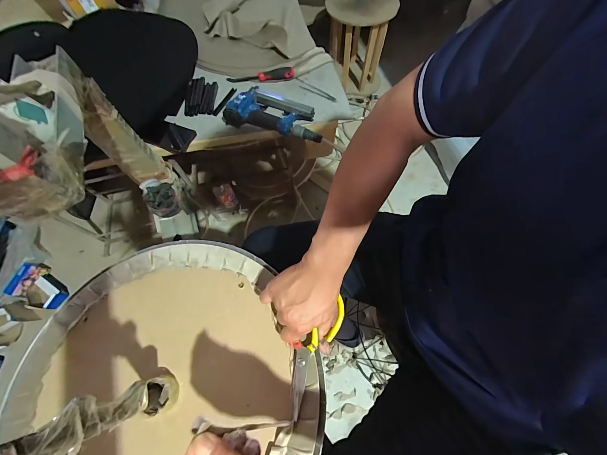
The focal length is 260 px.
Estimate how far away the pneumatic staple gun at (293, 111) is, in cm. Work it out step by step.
Edge pixels: (222, 117), (322, 136)
Real span ≈ 26.4 cm
Span in pixels = √((322 - 222)² + (136 - 117)²) = 102 px
Distance from the camera = focal length × real span / span in pixels = 260 × 26.4 / 102 = 67.3 cm
